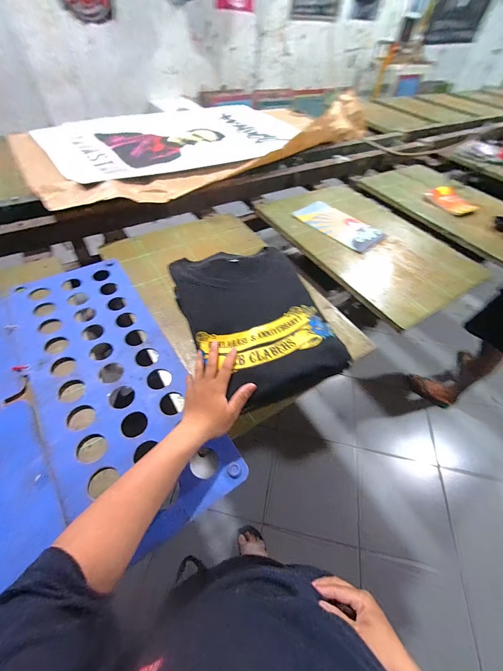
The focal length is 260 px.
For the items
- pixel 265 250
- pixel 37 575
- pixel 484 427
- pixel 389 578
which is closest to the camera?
pixel 37 575

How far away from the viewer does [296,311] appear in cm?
46.4

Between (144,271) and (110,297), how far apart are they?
0.103 m

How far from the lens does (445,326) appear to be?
1.707 metres

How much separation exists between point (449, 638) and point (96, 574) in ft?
4.461

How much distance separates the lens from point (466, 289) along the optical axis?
2.211ft

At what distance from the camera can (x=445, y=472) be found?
1.312m

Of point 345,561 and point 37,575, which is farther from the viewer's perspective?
point 345,561

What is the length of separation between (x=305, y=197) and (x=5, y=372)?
3.110ft

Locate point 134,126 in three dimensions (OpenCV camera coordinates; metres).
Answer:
(-0.533, -0.954, 1.202)

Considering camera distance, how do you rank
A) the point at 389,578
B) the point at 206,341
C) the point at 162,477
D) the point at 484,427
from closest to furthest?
the point at 162,477 < the point at 206,341 < the point at 389,578 < the point at 484,427

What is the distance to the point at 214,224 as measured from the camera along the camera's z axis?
29.83 inches

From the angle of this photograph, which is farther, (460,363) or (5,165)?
(460,363)

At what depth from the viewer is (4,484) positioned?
35.9 centimetres

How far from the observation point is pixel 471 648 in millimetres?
889

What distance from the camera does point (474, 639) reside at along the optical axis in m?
0.897

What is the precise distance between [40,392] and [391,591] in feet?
4.528

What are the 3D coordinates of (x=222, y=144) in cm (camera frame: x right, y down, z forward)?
(-11.9, -78.8, 108.9)

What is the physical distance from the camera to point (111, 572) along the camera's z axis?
26.3cm

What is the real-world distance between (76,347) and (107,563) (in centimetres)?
34.8

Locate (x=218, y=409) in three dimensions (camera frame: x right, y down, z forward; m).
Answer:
(-0.046, 0.103, 0.366)

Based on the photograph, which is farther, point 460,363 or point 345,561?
point 460,363

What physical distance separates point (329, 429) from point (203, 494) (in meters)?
1.402
